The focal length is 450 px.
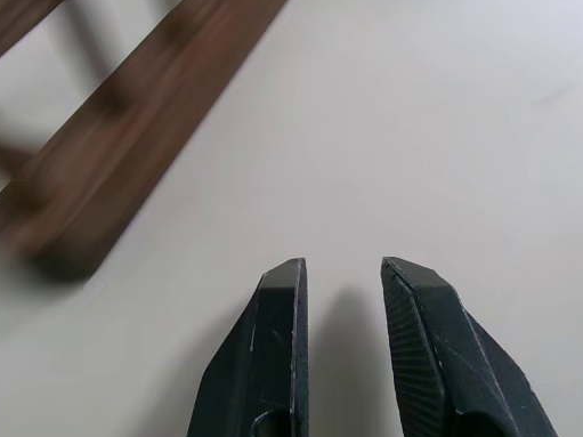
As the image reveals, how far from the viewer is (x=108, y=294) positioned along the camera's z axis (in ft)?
0.400

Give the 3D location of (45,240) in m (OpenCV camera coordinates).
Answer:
(-0.062, 0.005, 0.113)

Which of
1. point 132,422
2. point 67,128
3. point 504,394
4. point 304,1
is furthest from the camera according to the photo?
point 304,1

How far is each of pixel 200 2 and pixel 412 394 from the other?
150mm

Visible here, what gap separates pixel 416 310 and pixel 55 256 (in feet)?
0.305

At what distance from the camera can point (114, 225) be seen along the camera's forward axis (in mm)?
130

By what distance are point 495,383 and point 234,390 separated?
0.121 ft

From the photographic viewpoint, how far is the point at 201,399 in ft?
0.208

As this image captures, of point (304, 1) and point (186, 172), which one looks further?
point (304, 1)

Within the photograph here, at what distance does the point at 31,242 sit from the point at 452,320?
0.100 meters

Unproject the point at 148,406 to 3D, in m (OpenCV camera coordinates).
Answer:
(-0.033, 0.044, 0.103)

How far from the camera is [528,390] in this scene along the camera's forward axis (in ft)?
0.201

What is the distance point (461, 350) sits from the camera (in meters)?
0.065

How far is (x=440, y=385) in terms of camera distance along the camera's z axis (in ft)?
0.198

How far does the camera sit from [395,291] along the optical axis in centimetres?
8.5

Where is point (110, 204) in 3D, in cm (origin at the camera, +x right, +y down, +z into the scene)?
(-5.1, -0.4, 12.7)

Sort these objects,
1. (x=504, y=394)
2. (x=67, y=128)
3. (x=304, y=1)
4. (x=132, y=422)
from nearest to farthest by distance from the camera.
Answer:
1. (x=504, y=394)
2. (x=132, y=422)
3. (x=67, y=128)
4. (x=304, y=1)

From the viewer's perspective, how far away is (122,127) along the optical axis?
13.2cm

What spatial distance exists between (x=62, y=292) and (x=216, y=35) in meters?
0.101

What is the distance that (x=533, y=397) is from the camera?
0.198ft

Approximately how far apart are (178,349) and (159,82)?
8.3 cm

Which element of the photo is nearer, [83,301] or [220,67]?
[83,301]

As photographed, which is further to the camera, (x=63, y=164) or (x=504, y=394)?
(x=63, y=164)
